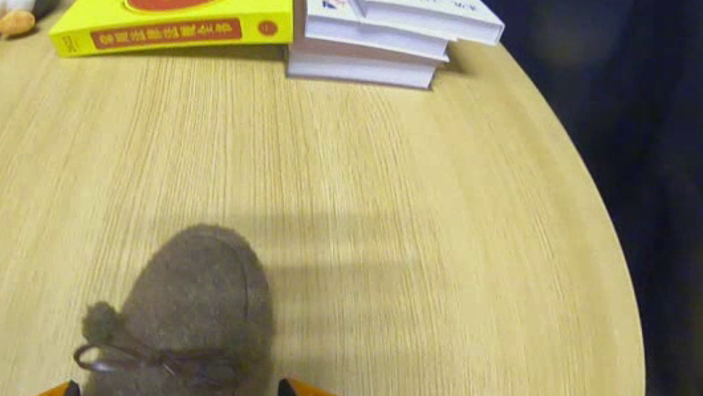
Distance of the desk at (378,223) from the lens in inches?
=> About 12.8 inches.
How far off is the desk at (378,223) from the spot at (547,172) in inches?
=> About 7.9 inches.
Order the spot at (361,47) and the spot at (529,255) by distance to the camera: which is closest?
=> The spot at (529,255).
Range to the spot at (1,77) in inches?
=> About 13.5 inches.
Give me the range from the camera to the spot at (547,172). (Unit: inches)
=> About 15.9 inches.
